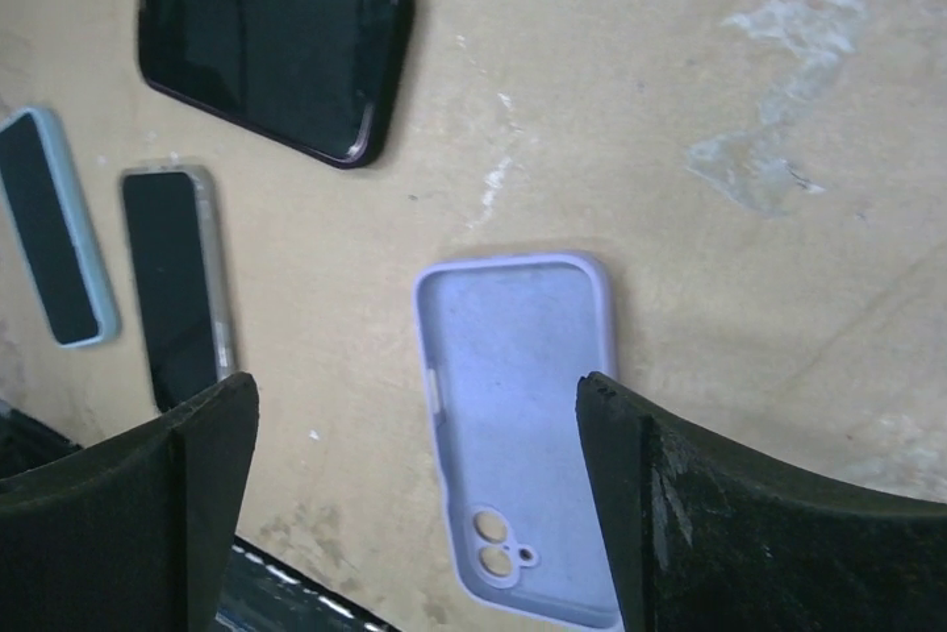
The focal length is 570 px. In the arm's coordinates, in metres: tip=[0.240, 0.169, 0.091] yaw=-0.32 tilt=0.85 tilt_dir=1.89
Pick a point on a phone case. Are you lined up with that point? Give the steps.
Phone case: pixel (516, 315)
Spot straight below the gripper: (537, 323)
Error right in the picture ≈ -0.008 m
Error up in the picture ≈ 0.002 m
Picture right, in the arm's axes = (cos(yaw), sin(yaw)) = (cos(-0.32), sin(-0.32)) = (0.949, -0.315)
Picture up, in the arm's axes = (-sin(yaw), cos(yaw)) = (0.315, 0.949)
Move = error right · picture right + error up · picture up = -0.008 · (0.949, -0.315) + 0.002 · (0.315, 0.949) = (-0.007, 0.004) m
Goal = tip + move = (0.240, 0.169) + (-0.007, 0.004) = (0.233, 0.173) m
Length of the move = √((-0.007)² + 0.004²) = 0.008 m
Lined up (within 0.02 m)? 0.008 < 0.02, so yes
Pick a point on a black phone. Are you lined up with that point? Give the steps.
Black phone: pixel (287, 65)
Spot straight below the gripper: (537, 323)
Error right in the picture ≈ -0.106 m
Error up in the picture ≈ 0.098 m
Picture right, in the arm's axes = (cos(yaw), sin(yaw)) = (cos(-0.32), sin(-0.32)) = (0.949, -0.315)
Picture up, in the arm's axes = (-sin(yaw), cos(yaw)) = (0.315, 0.949)
Move = error right · picture right + error up · picture up = -0.106 · (0.949, -0.315) + 0.098 · (0.315, 0.949) = (-0.070, 0.126) m
Goal = tip + move = (0.240, 0.169) + (-0.070, 0.126) = (0.170, 0.295) m
Length of the move = √((-0.070)² + 0.126²) = 0.144 m
Lined up (within 0.02 m)? 0.144 ≥ 0.02, so no
